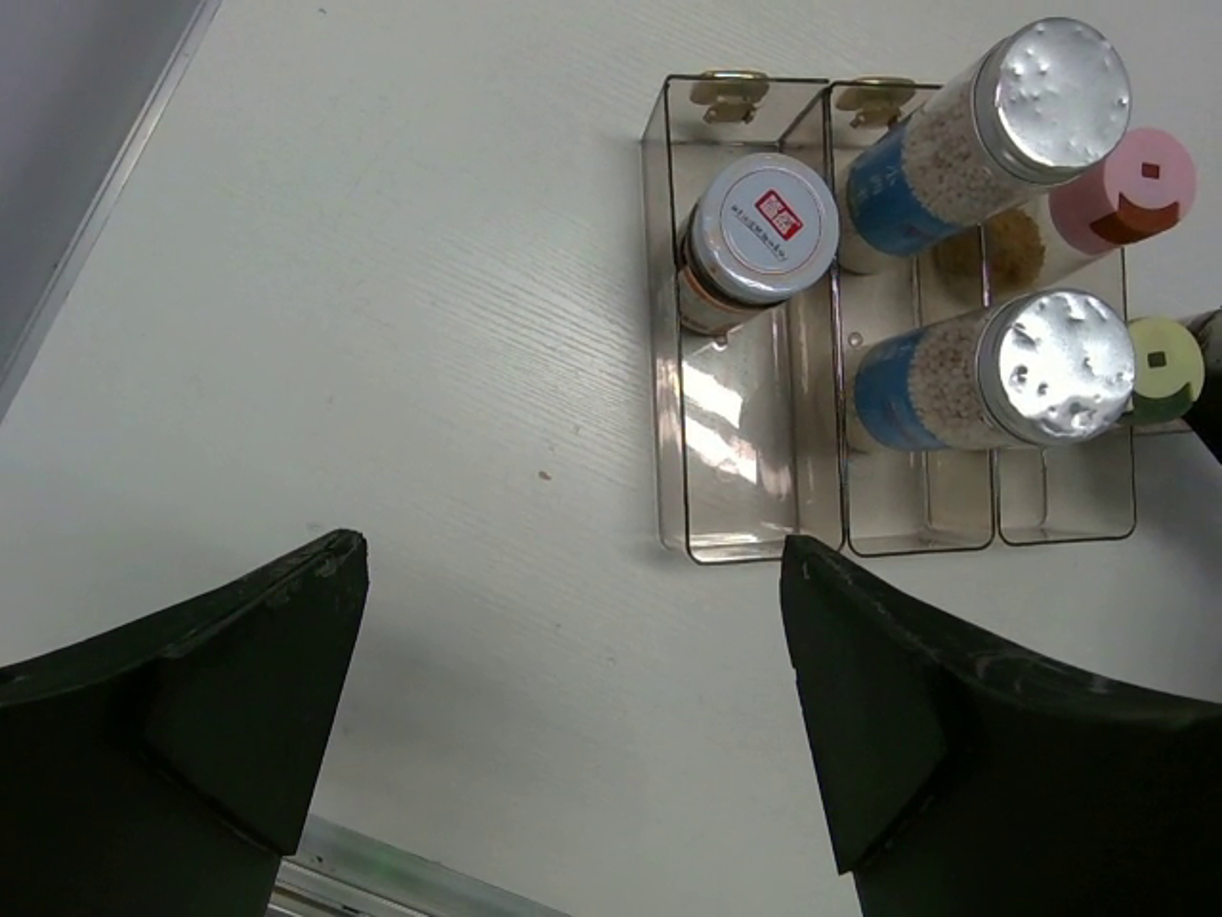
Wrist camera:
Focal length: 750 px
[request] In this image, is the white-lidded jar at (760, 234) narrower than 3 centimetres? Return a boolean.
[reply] False
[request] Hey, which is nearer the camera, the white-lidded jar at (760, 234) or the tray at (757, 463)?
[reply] The white-lidded jar
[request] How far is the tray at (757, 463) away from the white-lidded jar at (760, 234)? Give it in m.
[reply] 0.139 metres
